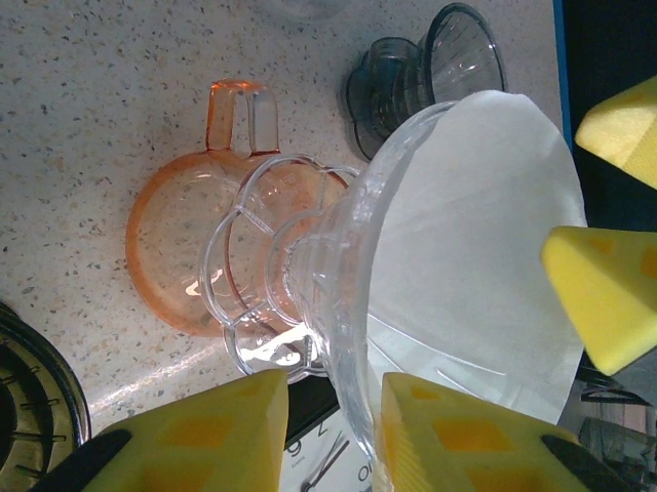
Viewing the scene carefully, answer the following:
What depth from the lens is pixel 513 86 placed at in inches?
19.21

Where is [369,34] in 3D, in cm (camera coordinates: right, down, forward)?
(3.2, -16.9, 31.8)

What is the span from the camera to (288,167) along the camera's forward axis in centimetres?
15.8

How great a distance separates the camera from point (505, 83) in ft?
0.98

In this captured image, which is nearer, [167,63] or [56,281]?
[56,281]

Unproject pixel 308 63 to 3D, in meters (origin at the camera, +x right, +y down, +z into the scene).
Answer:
(-0.014, -0.128, 0.279)

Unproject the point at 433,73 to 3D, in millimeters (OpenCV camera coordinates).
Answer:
(80, -131, 302)

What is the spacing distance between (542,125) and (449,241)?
4.9cm

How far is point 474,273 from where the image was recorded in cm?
14.9

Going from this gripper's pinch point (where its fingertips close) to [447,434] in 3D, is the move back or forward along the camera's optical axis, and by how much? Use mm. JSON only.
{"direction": "back", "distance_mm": 25}

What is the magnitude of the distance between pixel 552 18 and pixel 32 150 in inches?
25.88

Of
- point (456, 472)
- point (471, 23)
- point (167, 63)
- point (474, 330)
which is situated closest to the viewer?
point (456, 472)

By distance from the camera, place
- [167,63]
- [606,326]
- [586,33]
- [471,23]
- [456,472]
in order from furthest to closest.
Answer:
[586,33]
[471,23]
[167,63]
[606,326]
[456,472]

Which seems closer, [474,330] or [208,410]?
[208,410]

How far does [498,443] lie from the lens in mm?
62

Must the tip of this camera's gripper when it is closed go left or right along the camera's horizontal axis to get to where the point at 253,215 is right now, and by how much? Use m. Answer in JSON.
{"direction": "left", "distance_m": 0.029}

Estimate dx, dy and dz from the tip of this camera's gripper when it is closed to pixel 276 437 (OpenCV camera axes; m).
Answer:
(-0.012, 0.004, -0.013)

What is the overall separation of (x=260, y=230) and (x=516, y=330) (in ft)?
0.33

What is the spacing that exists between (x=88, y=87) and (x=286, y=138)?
117mm

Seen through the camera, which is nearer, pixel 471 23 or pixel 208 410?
pixel 208 410

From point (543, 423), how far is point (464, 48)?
0.29 m

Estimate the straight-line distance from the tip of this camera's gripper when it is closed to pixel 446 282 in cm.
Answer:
7.2

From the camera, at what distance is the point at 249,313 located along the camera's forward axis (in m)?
0.15

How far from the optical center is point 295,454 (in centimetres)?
24.1

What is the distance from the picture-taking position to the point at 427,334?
146 mm

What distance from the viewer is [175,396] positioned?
223 mm

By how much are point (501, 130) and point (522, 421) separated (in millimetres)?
79
